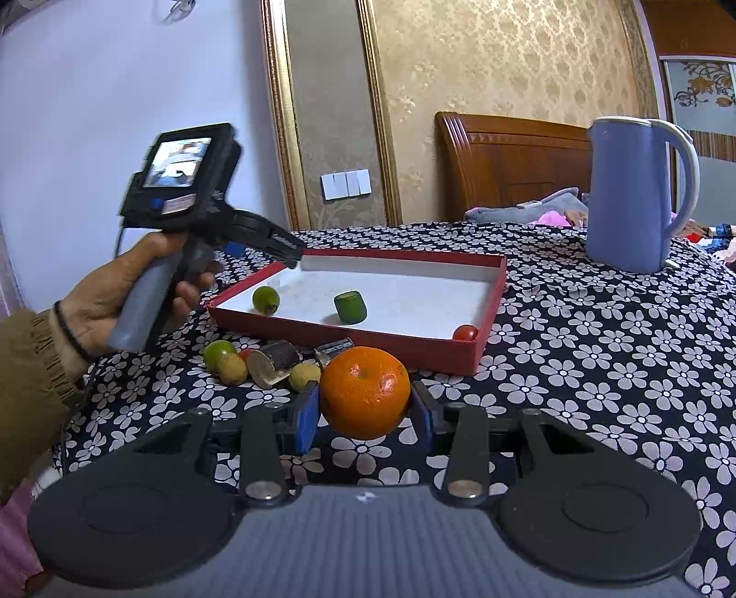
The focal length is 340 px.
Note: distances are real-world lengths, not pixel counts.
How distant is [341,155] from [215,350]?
1009 mm

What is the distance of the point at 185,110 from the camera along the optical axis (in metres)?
0.939

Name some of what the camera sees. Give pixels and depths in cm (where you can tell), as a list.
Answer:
- cherry tomato (466,333)
- blue kettle (637,193): 35.7 cm
- red box (400,347)
- small green fruit (266,299): 38.8 cm

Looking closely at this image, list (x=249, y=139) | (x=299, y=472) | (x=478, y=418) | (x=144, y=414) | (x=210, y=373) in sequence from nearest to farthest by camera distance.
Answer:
(x=478, y=418) → (x=299, y=472) → (x=144, y=414) → (x=210, y=373) → (x=249, y=139)

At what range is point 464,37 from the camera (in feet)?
3.729

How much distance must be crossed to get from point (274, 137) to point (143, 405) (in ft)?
3.417

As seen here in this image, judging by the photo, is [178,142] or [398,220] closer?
[178,142]

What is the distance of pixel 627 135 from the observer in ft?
1.104

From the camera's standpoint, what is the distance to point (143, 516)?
0.136 feet

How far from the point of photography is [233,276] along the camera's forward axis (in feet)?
1.990

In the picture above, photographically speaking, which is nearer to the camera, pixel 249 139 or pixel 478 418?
pixel 478 418

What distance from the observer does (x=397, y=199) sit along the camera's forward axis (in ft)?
4.067

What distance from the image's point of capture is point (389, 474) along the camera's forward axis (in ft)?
0.569

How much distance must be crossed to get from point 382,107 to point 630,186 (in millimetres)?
966

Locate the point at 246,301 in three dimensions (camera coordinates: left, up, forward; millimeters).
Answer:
(159, 6, 444)

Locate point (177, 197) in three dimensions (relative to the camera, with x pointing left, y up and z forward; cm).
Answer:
(13.3, 7.8, 21.0)

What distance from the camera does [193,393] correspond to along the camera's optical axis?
0.866 feet

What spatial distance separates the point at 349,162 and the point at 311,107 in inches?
9.61
